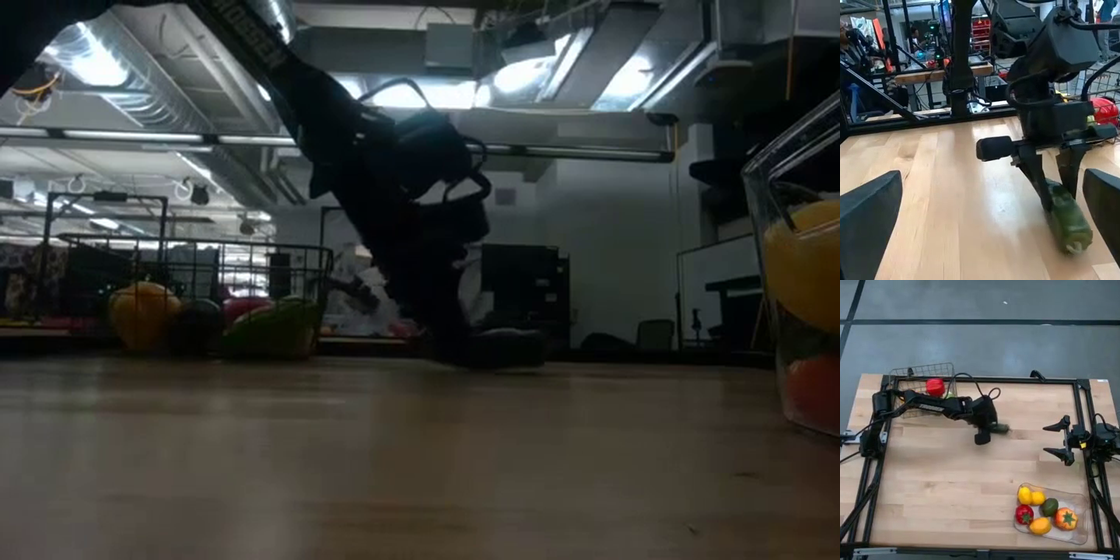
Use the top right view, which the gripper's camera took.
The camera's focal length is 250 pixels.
How far off is the pepper at (1066, 220) from the fingertips in each gripper direction?
Answer: 10.3 centimetres to the right; 13.3 centimetres down; 14.5 centimetres forward
